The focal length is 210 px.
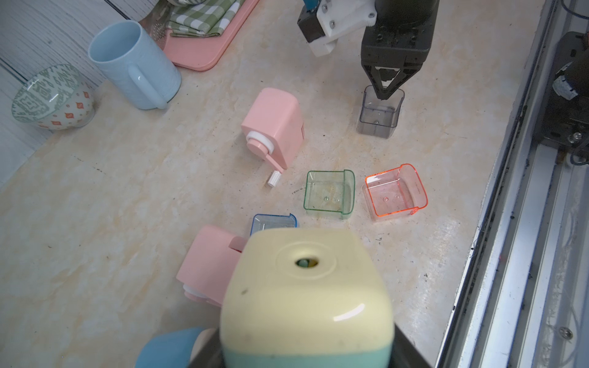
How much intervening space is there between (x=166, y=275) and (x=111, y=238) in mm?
107

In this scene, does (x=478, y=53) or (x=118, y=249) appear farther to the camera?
(x=478, y=53)

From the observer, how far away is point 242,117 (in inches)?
13.29

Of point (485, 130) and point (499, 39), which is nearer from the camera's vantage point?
point (485, 130)

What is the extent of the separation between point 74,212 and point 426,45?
19.69 inches

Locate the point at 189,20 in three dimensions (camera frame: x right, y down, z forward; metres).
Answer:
(-0.225, -0.327, 0.412)

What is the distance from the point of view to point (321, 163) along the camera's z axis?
294 millimetres

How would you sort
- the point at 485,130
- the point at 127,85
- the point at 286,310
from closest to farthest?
1. the point at 286,310
2. the point at 485,130
3. the point at 127,85

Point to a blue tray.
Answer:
[274, 221]

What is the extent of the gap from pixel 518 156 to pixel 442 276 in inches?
7.28

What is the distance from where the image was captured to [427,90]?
1.045 ft

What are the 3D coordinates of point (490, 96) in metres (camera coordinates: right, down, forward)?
(0.278, -0.137, 0.304)

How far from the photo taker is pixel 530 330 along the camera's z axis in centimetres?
20.6

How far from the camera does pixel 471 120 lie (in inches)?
11.57

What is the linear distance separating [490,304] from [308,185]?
234mm

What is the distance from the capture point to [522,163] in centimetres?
26.6

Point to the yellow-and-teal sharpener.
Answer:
(306, 287)

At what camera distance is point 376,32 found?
0.209 metres

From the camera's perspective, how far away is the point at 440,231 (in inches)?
9.74
